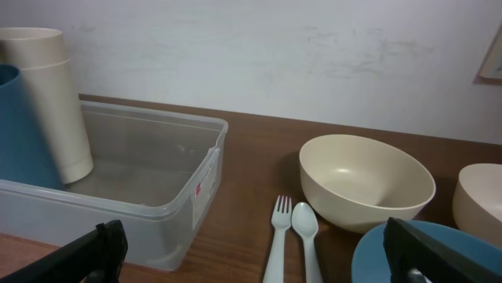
Which direction, left or right, aligns the end effector with the blue cup seen at <12, 129>?
Options: right | left
left
What forward advance puts the fingertips level with the blue cup seen at <12, 129>?
Options: 153 millimetres | 796 millimetres | 266 millimetres | 460 millimetres
153 millimetres
